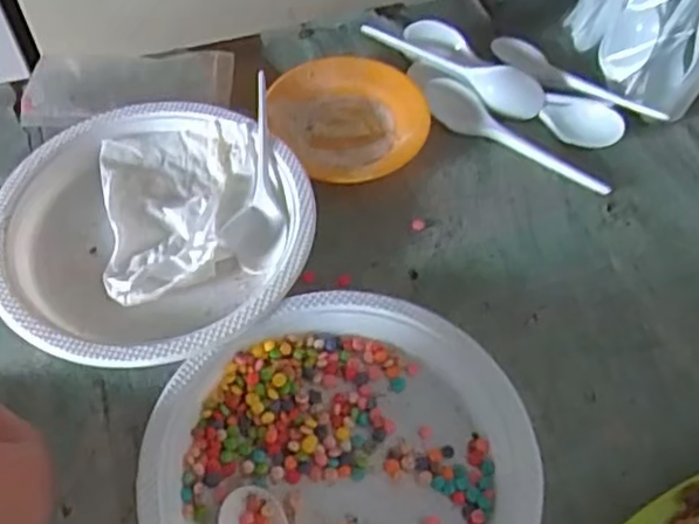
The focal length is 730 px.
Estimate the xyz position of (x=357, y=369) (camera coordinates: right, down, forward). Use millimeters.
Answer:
(5, 64, 440)

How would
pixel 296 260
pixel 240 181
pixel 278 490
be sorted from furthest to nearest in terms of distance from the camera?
pixel 240 181 > pixel 296 260 > pixel 278 490

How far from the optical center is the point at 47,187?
1.637 ft

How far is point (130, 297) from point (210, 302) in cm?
4.8

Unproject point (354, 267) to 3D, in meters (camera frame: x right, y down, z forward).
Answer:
(0.003, 0.003, 0.480)

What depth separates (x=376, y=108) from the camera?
0.562m

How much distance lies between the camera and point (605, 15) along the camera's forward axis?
1.848ft

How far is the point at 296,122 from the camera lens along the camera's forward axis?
54.8 centimetres

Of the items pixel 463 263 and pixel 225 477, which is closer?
pixel 225 477

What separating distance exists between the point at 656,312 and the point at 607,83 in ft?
0.628

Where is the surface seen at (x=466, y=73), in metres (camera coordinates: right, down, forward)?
(0.091, -0.147, 0.570)

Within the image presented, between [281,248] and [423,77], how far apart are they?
190 mm

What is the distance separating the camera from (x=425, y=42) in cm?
58.7

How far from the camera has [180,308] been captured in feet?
1.506

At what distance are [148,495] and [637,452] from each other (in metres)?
0.272

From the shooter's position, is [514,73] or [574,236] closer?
[574,236]

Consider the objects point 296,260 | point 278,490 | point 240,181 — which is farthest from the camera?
point 240,181

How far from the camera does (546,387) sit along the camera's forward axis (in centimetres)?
43.9

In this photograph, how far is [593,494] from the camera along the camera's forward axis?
0.403 metres

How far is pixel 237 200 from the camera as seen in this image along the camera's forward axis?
0.504 meters

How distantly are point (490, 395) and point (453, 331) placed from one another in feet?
0.143

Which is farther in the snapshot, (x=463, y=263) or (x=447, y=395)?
(x=463, y=263)

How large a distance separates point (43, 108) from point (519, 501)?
42.9 cm
